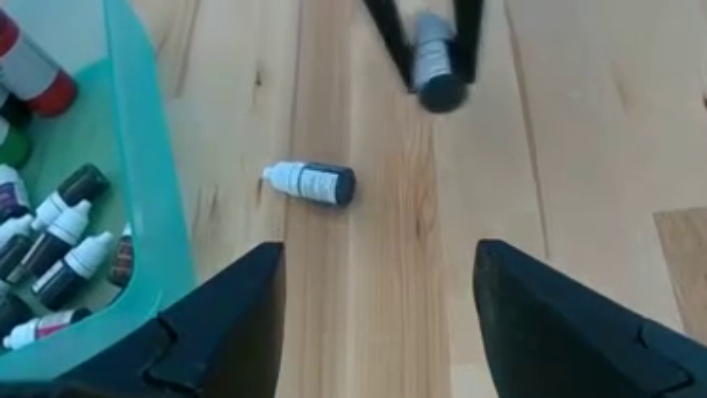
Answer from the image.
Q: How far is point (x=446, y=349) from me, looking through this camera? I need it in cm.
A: I'd say 25.7 centimetres.
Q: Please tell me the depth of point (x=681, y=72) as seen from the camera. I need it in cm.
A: 28.4 centimetres or so.
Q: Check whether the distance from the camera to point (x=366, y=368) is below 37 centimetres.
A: yes
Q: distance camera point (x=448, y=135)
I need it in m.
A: Roughly 0.306 metres.
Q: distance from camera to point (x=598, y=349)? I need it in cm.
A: Around 7.0 centimetres.
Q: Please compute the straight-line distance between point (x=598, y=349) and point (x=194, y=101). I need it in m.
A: They're about 0.339 metres apart.
